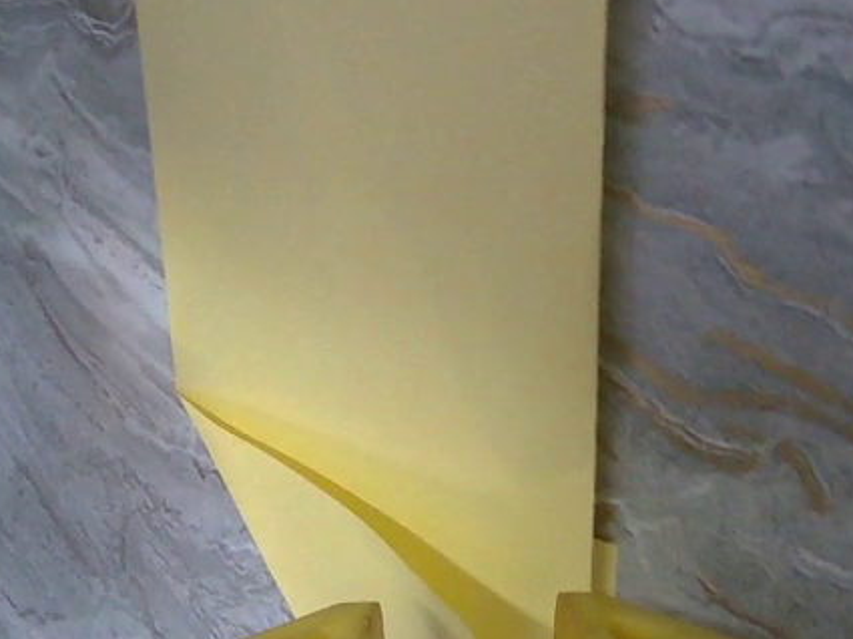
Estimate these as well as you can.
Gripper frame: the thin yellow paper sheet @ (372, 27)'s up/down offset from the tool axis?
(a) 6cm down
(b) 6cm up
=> b
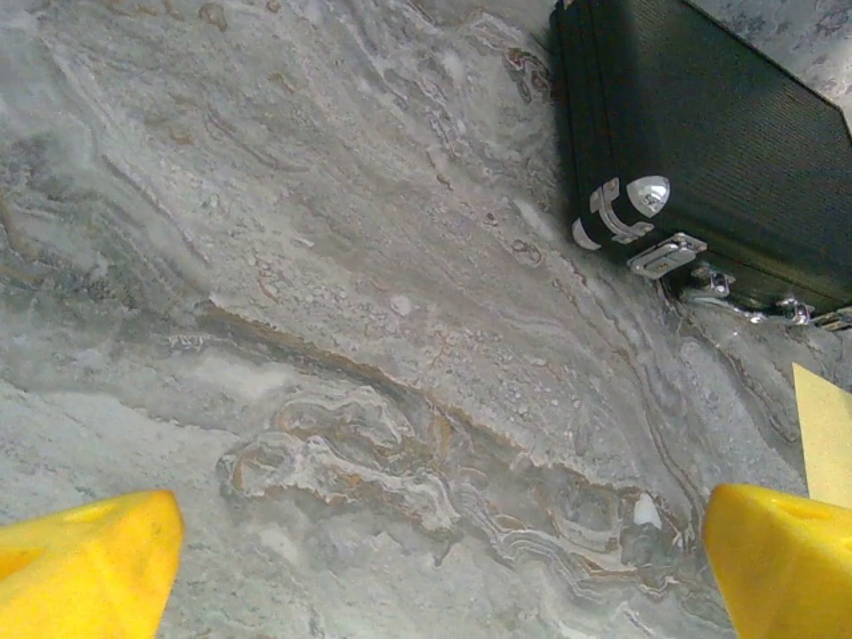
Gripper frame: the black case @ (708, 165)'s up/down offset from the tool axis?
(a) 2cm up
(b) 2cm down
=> a
